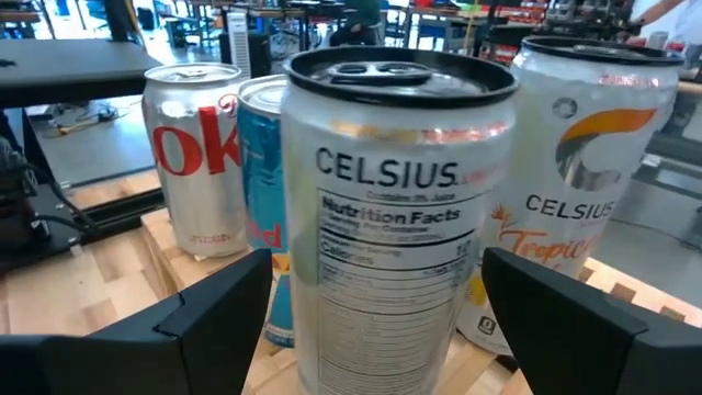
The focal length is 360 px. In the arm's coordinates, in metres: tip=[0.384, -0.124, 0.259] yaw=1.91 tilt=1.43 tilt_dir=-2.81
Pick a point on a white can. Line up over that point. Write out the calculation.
White can: at (398, 114)
Going straight down, the gripper lands at: (382, 259)
Offset right in the picture ≈ -0.003 m
Offset up in the picture ≈ -0.018 m (measured parallel to the ground, though from here the point appears above the landing spot)
Picture right, in the arm's axes = (cos(yaw), sin(yaw)) = (cos(1.91), sin(1.91)) = (-0.333, 0.943)
Picture up, in the arm's axes = (-sin(yaw), cos(yaw)) = (-0.943, -0.333)
Move = offset right × picture right + offset up × picture up = -0.003 × (-0.333, 0.943) + (-0.018) × (-0.943, -0.333) = (0.018, 0.003) m
Goal = tip + move = (0.384, -0.124) + (0.018, 0.003) = (0.402, -0.121) m
Length of the move = √(0.018² + 0.003²) = 0.018 m
Lined up already (within 0.02 m)? 0.018 < 0.02, so yes
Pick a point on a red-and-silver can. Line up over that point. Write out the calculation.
Red-and-silver can: at (189, 102)
Going straight down, the gripper lands at: (382, 259)
Offset right in the picture ≈ -0.100 m
Offset up in the picture ≈ 0.111 m
Picture right, in the arm's axes = (cos(yaw), sin(yaw)) = (cos(1.91), sin(1.91)) = (-0.333, 0.943)
Picture up, in the arm's axes = (-sin(yaw), cos(yaw)) = (-0.943, -0.333)
Move = offset right × picture right + offset up × picture up = -0.100 × (-0.333, 0.943) + 0.111 × (-0.943, -0.333) = (-0.071, -0.131) m
Goal = tip + move = (0.384, -0.124) + (-0.071, -0.131) = (0.313, -0.255) m
Length of the move = √((-0.071)² + (-0.131)²) = 0.149 m
Lined up already (within 0.02 m)? 0.149 ≥ 0.02, so no
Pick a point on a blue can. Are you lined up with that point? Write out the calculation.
Blue can: at (261, 89)
Going straight down, the gripper lands at: (382, 259)
Offset right in the picture ≈ -0.048 m
Offset up in the picture ≈ 0.063 m
Picture right, in the arm's axes = (cos(yaw), sin(yaw)) = (cos(1.91), sin(1.91)) = (-0.333, 0.943)
Picture up, in the arm's axes = (-sin(yaw), cos(yaw)) = (-0.943, -0.333)
Move = offset right × picture right + offset up × picture up = -0.048 × (-0.333, 0.943) + 0.063 × (-0.943, -0.333) = (-0.043, -0.066) m
Goal = tip + move = (0.384, -0.124) + (-0.043, -0.066) = (0.341, -0.190) m
Length of the move = √((-0.043)² + (-0.066)²) = 0.079 m
Lined up (within 0.02 m)? 0.079 ≥ 0.02, so no
